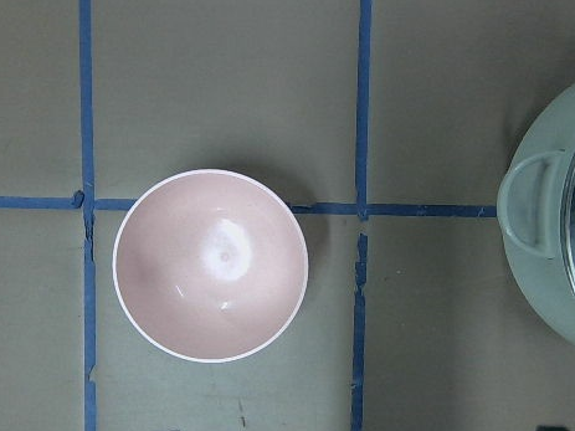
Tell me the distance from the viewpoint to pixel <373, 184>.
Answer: 49.7 cm
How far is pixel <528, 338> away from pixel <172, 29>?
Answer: 41.0 cm
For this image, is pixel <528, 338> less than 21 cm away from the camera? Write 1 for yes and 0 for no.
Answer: 0
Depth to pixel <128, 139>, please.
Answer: 50.3 cm
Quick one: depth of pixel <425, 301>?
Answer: 50.1 cm
